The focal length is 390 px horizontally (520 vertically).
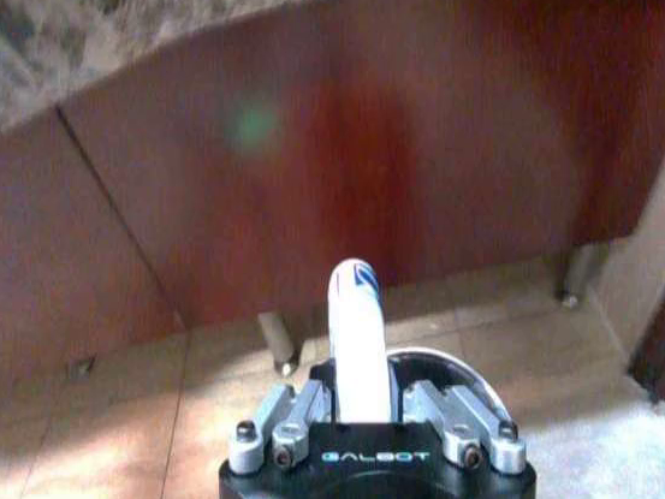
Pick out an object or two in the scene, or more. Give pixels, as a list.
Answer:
- white tube [356,330]

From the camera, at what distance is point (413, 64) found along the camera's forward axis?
0.45 meters

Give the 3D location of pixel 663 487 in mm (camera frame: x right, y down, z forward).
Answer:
(517, 279, 595)

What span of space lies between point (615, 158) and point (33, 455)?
115.1cm

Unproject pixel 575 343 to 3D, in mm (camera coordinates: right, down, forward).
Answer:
(475, 137, 750)

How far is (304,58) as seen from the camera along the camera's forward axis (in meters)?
0.43

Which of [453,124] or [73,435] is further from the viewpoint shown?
[73,435]

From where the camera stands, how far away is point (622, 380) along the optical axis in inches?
27.36

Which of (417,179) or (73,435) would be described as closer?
(417,179)

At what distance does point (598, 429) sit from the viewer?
658mm

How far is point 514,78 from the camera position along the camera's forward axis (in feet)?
1.53

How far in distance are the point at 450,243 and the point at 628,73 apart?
27.6 centimetres

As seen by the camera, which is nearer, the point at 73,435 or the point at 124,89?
the point at 124,89

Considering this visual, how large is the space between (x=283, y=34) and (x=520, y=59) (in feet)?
0.90

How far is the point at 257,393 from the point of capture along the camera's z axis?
2.698 feet

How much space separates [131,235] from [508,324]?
0.70 m

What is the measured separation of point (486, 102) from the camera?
1.580 feet

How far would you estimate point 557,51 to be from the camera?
451 millimetres
